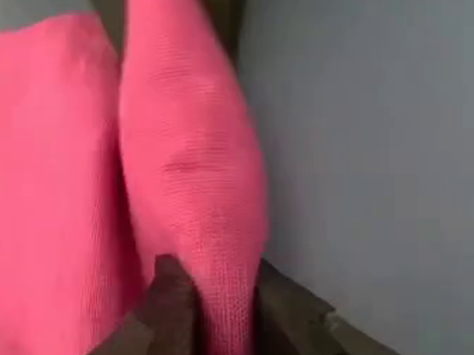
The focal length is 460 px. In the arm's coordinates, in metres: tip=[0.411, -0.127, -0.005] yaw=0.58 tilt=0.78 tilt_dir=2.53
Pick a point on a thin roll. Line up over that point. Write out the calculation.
Thin roll: at (192, 189)
Going straight down, the gripper lands at: (227, 295)
Offset right in the picture ≈ 0.002 m
Offset up in the picture ≈ 0.017 m
Picture right, in the arm's axes = (cos(yaw), sin(yaw)) = (cos(0.58), sin(0.58)) = (0.836, 0.548)
Picture up, in the arm's axes = (-sin(yaw), cos(yaw)) = (-0.548, 0.836)
Move = offset right · picture right + offset up · picture up = 0.002 · (0.836, 0.548) + 0.017 · (-0.548, 0.836) = (-0.008, 0.015) m
Target = tip + move = (0.411, -0.127) + (-0.008, 0.015) = (0.403, -0.112) m
Distance to move = √((-0.008)² + 0.015²) = 0.017 m
Lined up already (within 0.02 m)? 0.017 < 0.02, so yes
